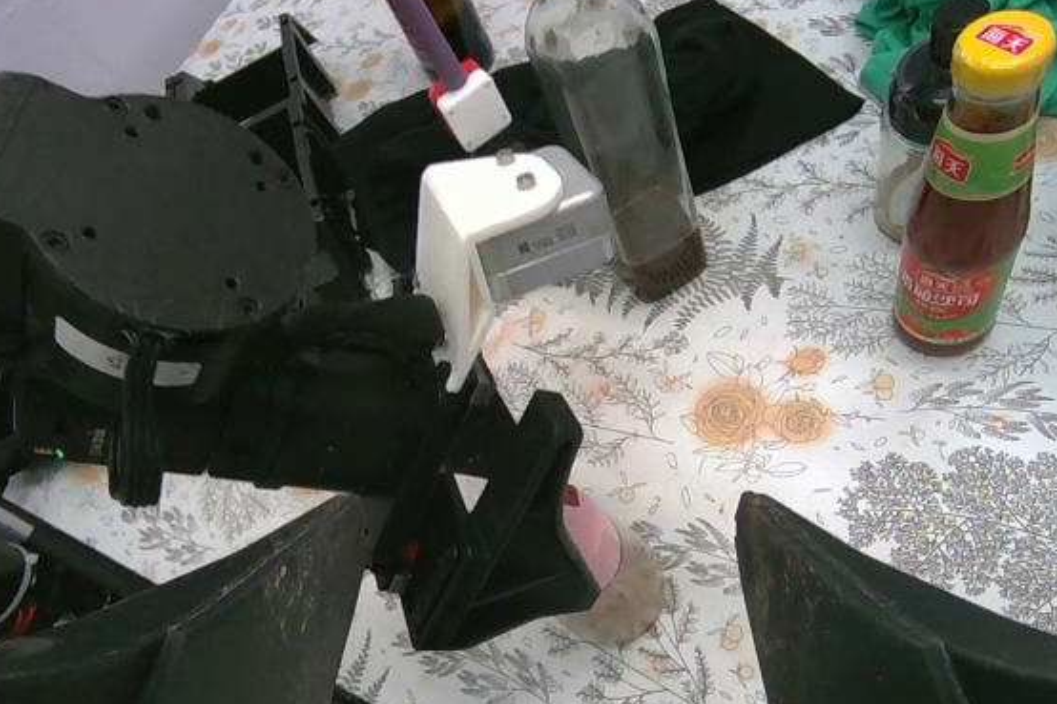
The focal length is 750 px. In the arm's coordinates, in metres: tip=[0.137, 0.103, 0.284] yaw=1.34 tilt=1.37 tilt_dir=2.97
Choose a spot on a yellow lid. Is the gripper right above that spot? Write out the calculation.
Yellow lid: at (1006, 48)
Where the gripper would land: (726, 695)
Error right in the picture ≈ 0.146 m
Error up in the picture ≈ 0.189 m
Picture right, in the arm's axes = (cos(yaw), sin(yaw)) = (cos(1.34), sin(1.34)) = (0.229, 0.973)
Picture up, in the arm's axes = (-sin(yaw), cos(yaw)) = (-0.973, 0.229)
Move = error right * picture right + error up * picture up = 0.146 * (0.229, 0.973) + 0.189 * (-0.973, 0.229) = (-0.150, 0.185) m
Target = tip + move = (0.137, 0.103) + (-0.150, 0.185) = (-0.013, 0.288) m
Distance to move = sqrt((-0.150)^2 + 0.185^2) = 0.238 m
Lined up (within 0.02 m)? 0.238 >= 0.02, so no
